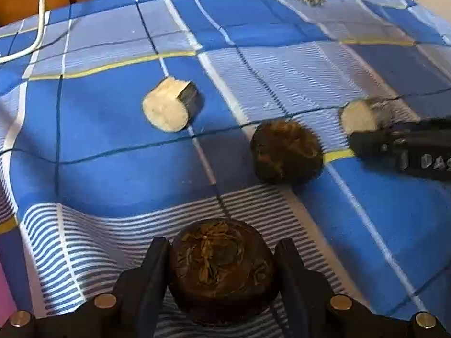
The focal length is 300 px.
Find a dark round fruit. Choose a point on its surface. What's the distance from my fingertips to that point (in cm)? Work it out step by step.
Where the fingertips would meet: pixel (220, 244), depth ~ 13.1 cm
Dark round fruit: pixel (222, 280), depth ~ 9.7 cm
Ahead = object depth - fingertip depth = 9.7 - 13.1 = -3.4 cm
Right of the fingertips ~ 0.1 cm
Down from the fingertips ~ 0.4 cm
Total distance = sqrt(ahead**2 + right**2 + down**2) = sqrt((-3.4)**2 + 0.1**2 + 0.4**2) = 3.4 cm
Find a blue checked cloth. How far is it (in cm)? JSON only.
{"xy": [81, 180], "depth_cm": 16.7}
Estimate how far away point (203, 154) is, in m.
0.191
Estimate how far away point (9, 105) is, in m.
0.206
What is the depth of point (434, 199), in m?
0.176
